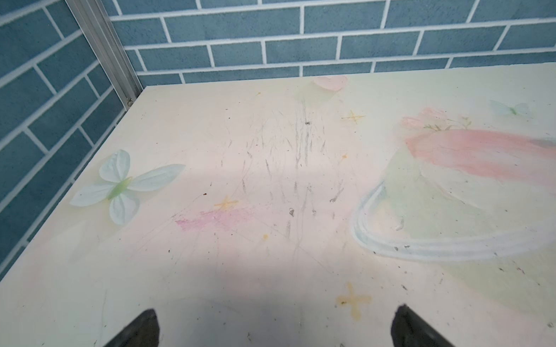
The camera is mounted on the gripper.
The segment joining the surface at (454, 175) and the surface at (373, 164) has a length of 8 cm.
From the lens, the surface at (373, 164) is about 26 cm away.
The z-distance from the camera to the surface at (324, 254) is 19 cm.
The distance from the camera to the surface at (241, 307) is 17 cm.
